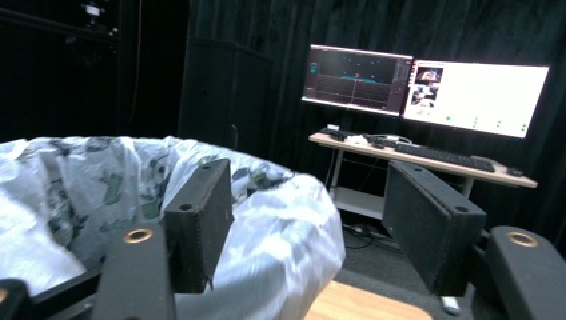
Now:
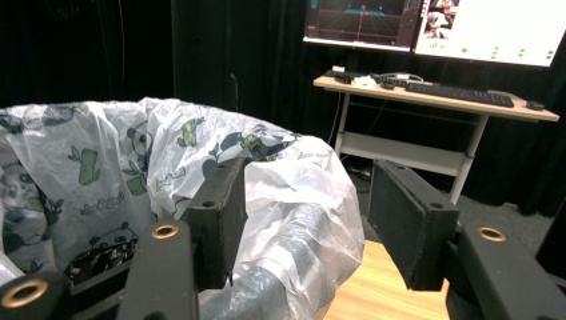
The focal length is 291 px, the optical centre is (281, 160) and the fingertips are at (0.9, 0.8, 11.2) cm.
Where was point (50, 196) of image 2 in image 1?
[78, 212]
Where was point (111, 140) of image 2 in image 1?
[135, 168]
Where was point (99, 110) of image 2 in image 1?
[129, 142]
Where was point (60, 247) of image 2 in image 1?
[77, 260]
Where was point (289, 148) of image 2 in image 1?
[287, 183]
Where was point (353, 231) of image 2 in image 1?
[337, 243]
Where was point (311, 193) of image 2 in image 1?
[304, 213]
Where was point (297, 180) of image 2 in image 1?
[293, 205]
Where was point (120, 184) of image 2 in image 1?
[136, 208]
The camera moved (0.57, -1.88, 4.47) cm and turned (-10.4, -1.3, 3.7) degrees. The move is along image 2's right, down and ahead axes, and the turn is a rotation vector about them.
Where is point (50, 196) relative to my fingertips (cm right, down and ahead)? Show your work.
Match in image 1: (78, 212)
Lens distortion: small
Corrected for the turn = (78, 212) rotated by (10.4, 1.3, -3.7) degrees = (93, 171)
Disparity in x = 93 − 50 = 43 px
Pixels from centre = 93 − 281 = -188 px
Depth = (focal length × move right − pixels from centre × move ahead) / disparity = (291 × 0.57 − (-188) × 4.47) / 43 = (165.87 − (-840.36)) / 43 = 1006.23 / 43 = 23.4 cm
Right of the camera ≈ -18.9 cm
Down from the camera ≈ 2.9 cm
Offset = (right, down, depth) − fingertips = (-18.9, 2.9, 23.4) − (0.9, 0.8, 11.2) = (-19.8, 2.1, 12.2) cm
Is that point where the fingertips would close? no
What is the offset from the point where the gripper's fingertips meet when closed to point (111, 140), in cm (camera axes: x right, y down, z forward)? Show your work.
Match in image 1: (135, 168)
Lens distortion: small
Corrected for the turn = (135, 168) rotated by (10.4, 1.3, -3.7) degrees = (141, 124)
Disparity in x = 141 − 111 = 30 px
Pixels from centre = 141 − 281 = -140 px
Depth = (focal length × move right − pixels from centre × move ahead) / disparity = (291 × 0.57 − (-140) × 4.47) / 30 = (165.87 − (-625.8)) / 30 = 791.67 / 30 = 26.4 cm
Right of the camera ≈ -15.6 cm
Down from the camera ≈ -1.9 cm
Offset = (right, down, depth) − fingertips = (-15.6, -1.9, 26.4) − (0.9, 0.8, 11.2) = (-16.5, -2.7, 15.2) cm
Is that point where the fingertips would close? no
